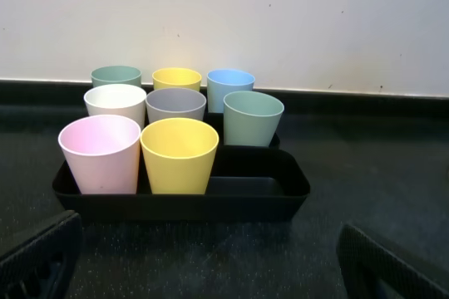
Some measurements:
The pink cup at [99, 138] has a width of 6.4 cm.
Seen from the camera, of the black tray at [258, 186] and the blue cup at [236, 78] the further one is the blue cup.
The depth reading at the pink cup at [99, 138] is 28.0 cm.
